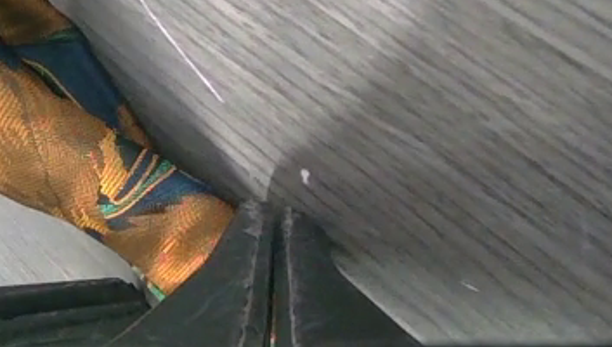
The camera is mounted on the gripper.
- Quick one: depth of the spot at pixel column 520, row 287?
- 0.121 meters.
- Estimate, in the real 3D scene, the distance from the spot at pixel column 269, row 273 to the spot at pixel column 520, row 287.
- 0.041 meters.
- Please report the distance between the lens and the spot at pixel column 219, row 33.
- 0.141 meters.
- From this vantage point, how far off is the spot at pixel column 373, row 49?
- 0.119 meters.
